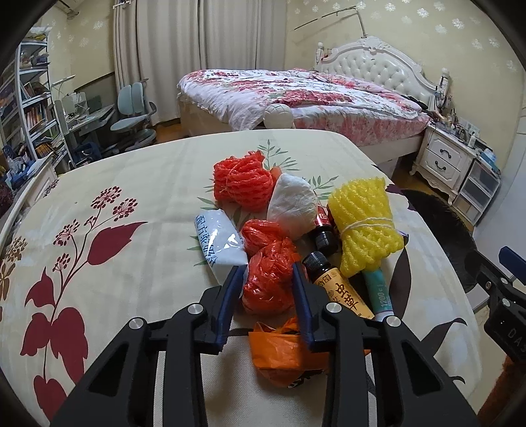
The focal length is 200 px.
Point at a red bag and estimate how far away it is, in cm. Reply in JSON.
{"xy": [258, 233], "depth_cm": 14.0}
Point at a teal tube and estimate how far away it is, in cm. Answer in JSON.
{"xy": [377, 288], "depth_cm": 14.0}
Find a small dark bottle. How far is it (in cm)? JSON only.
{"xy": [324, 237], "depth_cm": 16.3}
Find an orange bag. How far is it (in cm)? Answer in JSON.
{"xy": [282, 356], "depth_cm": 8.8}
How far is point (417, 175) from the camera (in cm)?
151.8
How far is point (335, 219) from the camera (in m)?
0.14
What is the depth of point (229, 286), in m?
0.09
